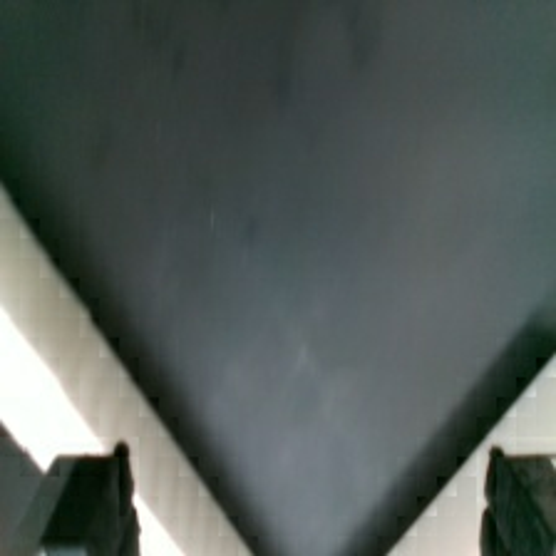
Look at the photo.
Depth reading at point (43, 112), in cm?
14.6

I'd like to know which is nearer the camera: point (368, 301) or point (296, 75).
point (296, 75)

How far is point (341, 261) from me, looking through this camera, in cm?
16.6

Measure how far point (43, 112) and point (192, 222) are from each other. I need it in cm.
5.8

